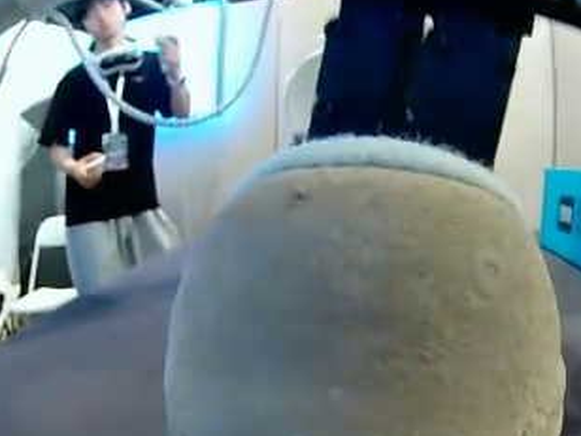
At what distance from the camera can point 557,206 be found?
20.72 inches

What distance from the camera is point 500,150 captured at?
62.93 inches

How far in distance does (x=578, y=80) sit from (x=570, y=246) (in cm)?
158.0

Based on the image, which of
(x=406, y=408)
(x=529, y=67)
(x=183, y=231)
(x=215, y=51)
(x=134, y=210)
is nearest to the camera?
(x=406, y=408)

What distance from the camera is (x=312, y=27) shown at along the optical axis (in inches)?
72.99

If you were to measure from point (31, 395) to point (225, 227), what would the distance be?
25.2 cm

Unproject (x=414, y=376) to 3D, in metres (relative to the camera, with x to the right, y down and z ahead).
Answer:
(0.016, 0.020, 0.046)

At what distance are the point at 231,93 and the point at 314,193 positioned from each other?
208.5 cm

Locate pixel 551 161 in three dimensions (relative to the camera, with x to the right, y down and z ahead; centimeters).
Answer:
(121.3, -34.5, 160.8)

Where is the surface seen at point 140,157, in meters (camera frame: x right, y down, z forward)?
(-0.526, -0.232, 1.322)

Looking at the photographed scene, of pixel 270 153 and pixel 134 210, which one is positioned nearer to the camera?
pixel 134 210

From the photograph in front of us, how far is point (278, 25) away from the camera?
1947 mm

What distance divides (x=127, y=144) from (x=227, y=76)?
2.912 ft

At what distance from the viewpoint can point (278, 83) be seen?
78.34 inches

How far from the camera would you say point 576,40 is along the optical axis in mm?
1454

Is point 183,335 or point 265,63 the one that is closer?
point 183,335

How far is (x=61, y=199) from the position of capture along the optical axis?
2.40m

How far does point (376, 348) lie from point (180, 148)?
214.9 centimetres

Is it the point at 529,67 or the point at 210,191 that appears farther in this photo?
the point at 210,191

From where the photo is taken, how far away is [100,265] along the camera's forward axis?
1255 millimetres

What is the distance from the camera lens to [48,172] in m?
2.46

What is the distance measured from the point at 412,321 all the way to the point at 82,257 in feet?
4.62

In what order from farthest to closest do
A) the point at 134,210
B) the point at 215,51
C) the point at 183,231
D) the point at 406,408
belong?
the point at 183,231 > the point at 215,51 > the point at 134,210 > the point at 406,408
